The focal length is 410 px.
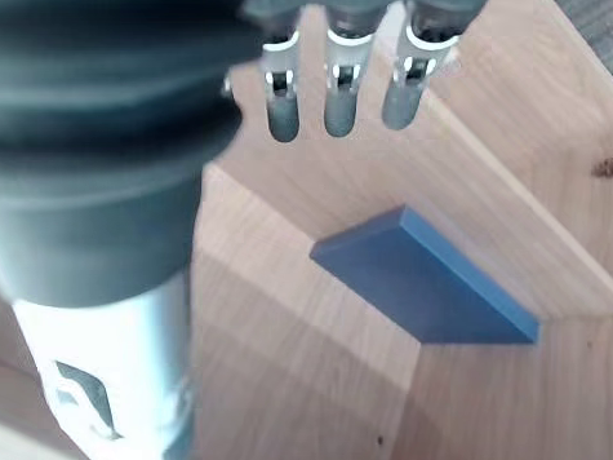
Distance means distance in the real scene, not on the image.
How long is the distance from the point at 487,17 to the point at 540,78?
119 mm

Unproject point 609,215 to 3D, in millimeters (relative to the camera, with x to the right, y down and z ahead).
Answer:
(361, -17, 530)

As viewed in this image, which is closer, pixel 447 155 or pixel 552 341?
pixel 447 155

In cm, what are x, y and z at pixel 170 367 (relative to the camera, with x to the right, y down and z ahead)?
(-3.2, 3.2, 9.3)

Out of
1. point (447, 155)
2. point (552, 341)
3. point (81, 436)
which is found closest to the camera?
point (81, 436)

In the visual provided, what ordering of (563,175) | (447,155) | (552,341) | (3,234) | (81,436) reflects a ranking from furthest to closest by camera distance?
(563,175)
(552,341)
(447,155)
(81,436)
(3,234)

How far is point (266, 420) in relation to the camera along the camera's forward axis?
449 millimetres

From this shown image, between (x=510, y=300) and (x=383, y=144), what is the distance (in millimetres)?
235

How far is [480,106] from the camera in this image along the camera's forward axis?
0.662 metres

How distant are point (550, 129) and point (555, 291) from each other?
304mm

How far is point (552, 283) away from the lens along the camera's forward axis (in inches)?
17.51

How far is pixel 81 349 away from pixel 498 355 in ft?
1.694

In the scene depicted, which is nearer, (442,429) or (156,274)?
(156,274)

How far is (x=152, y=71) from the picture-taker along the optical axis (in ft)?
0.169

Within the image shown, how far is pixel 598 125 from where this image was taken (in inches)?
24.36

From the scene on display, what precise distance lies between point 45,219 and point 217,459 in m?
0.427

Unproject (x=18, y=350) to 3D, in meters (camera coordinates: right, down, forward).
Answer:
(-0.256, 0.107, 0.337)

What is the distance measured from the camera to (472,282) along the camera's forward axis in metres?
0.458

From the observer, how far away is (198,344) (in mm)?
428

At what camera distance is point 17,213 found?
58 mm

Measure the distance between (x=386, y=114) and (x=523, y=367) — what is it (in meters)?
0.403

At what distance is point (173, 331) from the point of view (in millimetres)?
87

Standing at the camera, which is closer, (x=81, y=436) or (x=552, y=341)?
(x=81, y=436)
